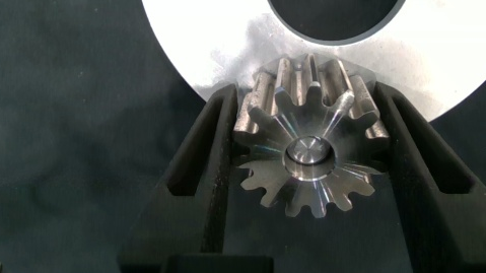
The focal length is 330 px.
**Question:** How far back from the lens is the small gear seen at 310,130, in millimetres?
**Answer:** It's roughly 99 mm from the lens.

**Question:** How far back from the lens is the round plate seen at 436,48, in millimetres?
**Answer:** It's roughly 117 mm from the lens.

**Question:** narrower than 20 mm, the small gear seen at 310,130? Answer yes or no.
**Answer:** No.

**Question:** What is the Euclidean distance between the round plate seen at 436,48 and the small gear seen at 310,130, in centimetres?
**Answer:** It's about 5.7 cm.

